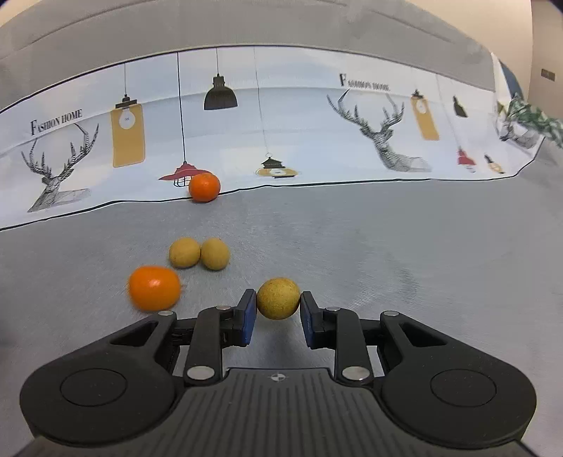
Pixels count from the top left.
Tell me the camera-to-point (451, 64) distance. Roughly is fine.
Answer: Approx. 50 cm.
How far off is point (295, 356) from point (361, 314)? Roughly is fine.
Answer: Approx. 6 cm.
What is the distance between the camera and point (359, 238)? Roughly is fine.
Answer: Approx. 26 cm.
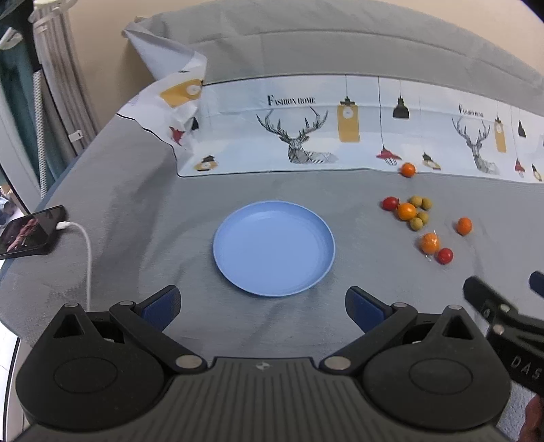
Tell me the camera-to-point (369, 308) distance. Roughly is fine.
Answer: Approx. 11 cm.
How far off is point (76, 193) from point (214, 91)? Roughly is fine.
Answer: Approx. 45 cm.
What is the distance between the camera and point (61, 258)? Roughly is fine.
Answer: Approx. 24 cm.
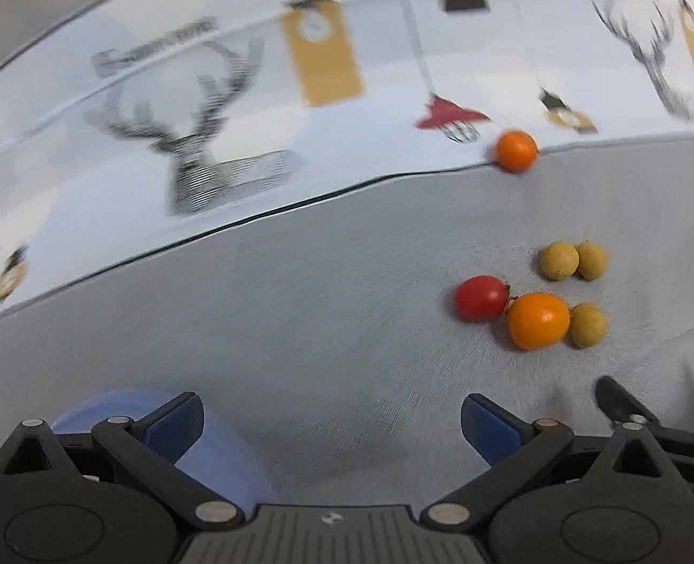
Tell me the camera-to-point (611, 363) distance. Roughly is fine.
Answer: Approx. 21 cm.
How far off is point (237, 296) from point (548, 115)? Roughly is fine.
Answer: Approx. 35 cm.
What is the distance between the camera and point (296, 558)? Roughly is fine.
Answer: Approx. 5 cm.
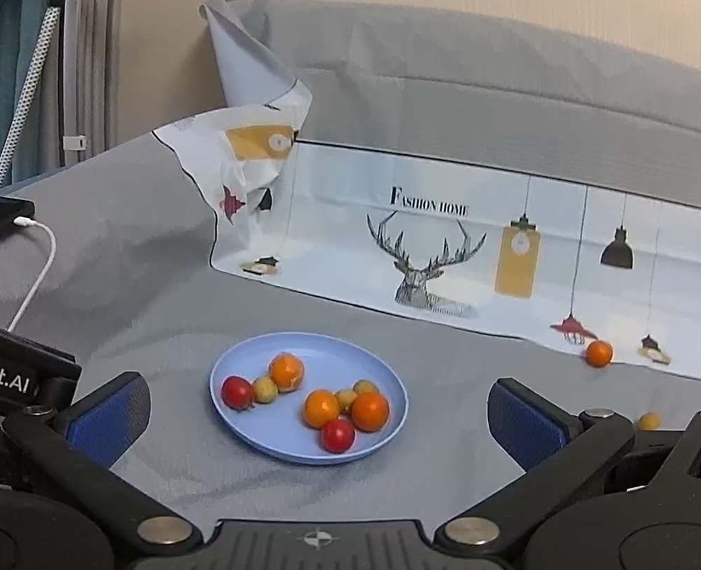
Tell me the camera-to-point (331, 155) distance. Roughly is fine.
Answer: Approx. 84 cm.
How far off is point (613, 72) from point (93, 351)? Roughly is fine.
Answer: Approx. 84 cm.
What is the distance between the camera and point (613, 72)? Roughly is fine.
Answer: Approx. 72 cm.
